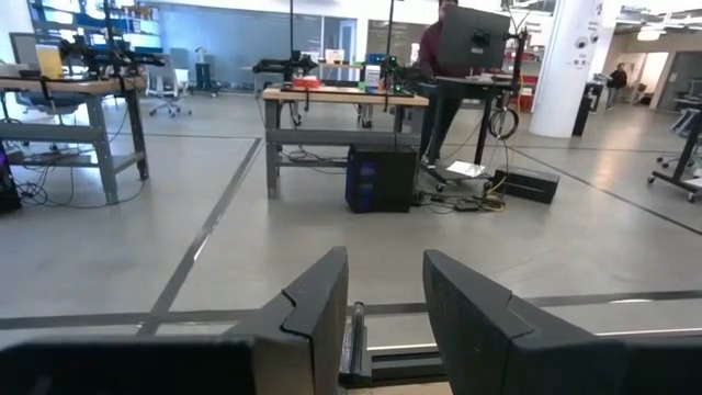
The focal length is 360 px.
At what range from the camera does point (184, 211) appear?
8.546 feet

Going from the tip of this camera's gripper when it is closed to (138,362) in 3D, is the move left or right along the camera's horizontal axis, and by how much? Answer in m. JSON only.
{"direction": "left", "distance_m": 0.032}

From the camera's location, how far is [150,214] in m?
2.511

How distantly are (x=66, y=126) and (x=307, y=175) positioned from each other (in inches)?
74.83

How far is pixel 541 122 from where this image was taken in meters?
5.825

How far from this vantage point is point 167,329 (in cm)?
148.9

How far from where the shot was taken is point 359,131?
9.128 ft

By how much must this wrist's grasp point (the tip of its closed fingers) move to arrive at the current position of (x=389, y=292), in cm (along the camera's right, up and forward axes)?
(17.6, -45.2, 172.7)

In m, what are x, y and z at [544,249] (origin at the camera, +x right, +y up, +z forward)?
(1.260, -0.320, 2.333)

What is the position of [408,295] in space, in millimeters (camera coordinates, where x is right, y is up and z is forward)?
(279, -482, 1813)

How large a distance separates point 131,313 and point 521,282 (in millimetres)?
1966

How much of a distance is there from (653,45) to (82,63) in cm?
769.8

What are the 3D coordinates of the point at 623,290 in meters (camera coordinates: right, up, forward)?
(1.481, -0.489, 1.928)

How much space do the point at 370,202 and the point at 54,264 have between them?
6.473ft

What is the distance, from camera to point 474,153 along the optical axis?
4.060 metres

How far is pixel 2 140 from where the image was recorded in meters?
2.372

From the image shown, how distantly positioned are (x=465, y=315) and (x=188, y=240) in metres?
2.384

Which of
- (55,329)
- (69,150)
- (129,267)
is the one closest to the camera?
(55,329)

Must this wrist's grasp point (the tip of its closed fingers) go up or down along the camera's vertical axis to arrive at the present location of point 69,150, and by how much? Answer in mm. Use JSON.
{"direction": "up", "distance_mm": 389}

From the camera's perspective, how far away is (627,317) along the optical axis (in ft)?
5.606

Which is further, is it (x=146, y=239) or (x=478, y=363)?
(x=146, y=239)

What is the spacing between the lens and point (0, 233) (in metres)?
2.141

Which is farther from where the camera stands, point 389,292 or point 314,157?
point 314,157

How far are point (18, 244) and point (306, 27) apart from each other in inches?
174.95

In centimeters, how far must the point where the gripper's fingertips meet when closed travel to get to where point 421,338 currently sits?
155.4

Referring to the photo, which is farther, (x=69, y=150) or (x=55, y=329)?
(x=69, y=150)

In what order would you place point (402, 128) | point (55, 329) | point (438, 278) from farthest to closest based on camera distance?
point (402, 128), point (55, 329), point (438, 278)
